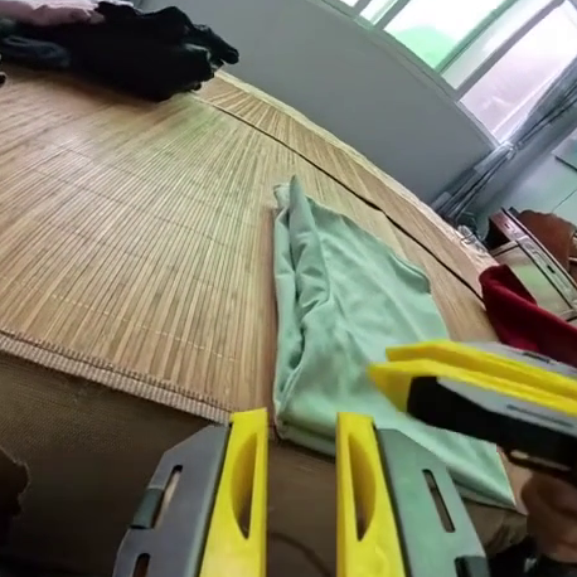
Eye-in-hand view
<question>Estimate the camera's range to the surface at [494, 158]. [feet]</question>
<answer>9.0 feet</answer>
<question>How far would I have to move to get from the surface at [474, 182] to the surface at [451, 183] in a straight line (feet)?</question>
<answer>0.6 feet</answer>
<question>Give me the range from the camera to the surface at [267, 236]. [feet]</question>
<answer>1.5 feet</answer>
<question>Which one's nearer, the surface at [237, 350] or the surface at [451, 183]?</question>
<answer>the surface at [237, 350]</answer>
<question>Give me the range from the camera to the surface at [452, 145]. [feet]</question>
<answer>9.0 feet</answer>
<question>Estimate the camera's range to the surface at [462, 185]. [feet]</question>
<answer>9.4 feet</answer>
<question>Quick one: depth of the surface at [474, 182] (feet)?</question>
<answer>9.3 feet</answer>
